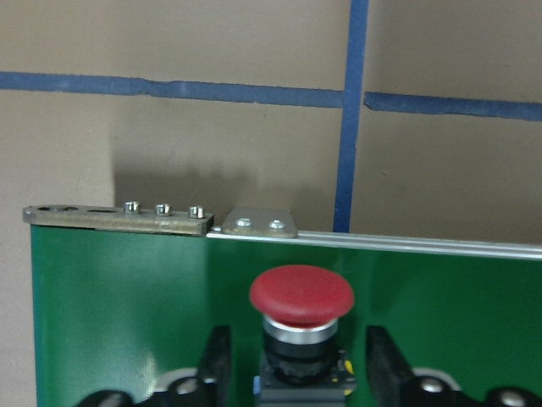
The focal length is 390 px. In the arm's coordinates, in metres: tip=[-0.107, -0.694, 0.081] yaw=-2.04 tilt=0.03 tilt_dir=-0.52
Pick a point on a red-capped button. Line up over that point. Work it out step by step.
Red-capped button: at (301, 296)
Going straight down, the gripper lands at: (303, 346)
Gap right in the picture ≈ -0.001 m
Gap up in the picture ≈ 0.023 m
Picture right, in the arm's axes = (cos(yaw), sin(yaw)) = (cos(-2.04), sin(-2.04)) = (-0.452, -0.892)
Picture up, in the arm's axes = (-sin(yaw), cos(yaw)) = (0.892, -0.452)
Move = gap right × picture right + gap up × picture up = -0.001 × (-0.452, -0.892) + 0.023 × (0.892, -0.452) = (0.021, -0.010) m
Target = tip + move = (-0.107, -0.694) + (0.021, -0.010) = (-0.086, -0.704) m
Distance to move = √(0.021² + (-0.010)²) = 0.023 m
Lined up to begin with (within 0.02 m)? 0.023 ≥ 0.02, so no
